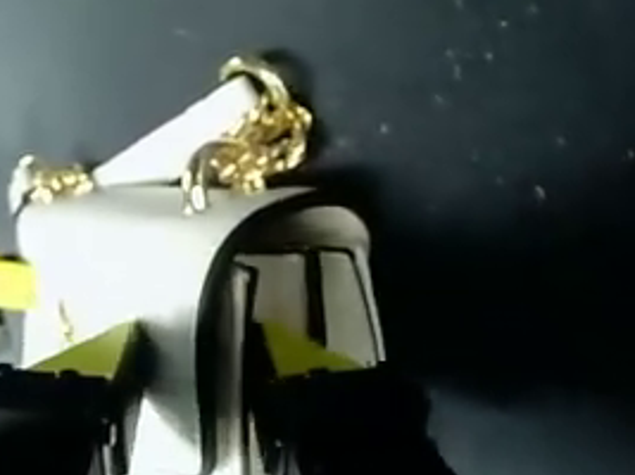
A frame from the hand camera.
Find which of the surface at (462,426) and the surface at (491,8) lies farther from the camera. Answer in a sentence.
Answer:
The surface at (462,426) is deeper.
Find which of the surface at (219,324) and the surface at (101,404) lies farther from the camera. Answer in a sentence.
Answer:
The surface at (219,324) is deeper.
Find which of the surface at (82,119) and the surface at (179,402) lies farther from the camera. Answer in a sentence.
Answer:
The surface at (82,119) is deeper.
camera to the surface at (122,51) distance pls
Tell me briefly.
Answer:
Close to 182 millimetres.
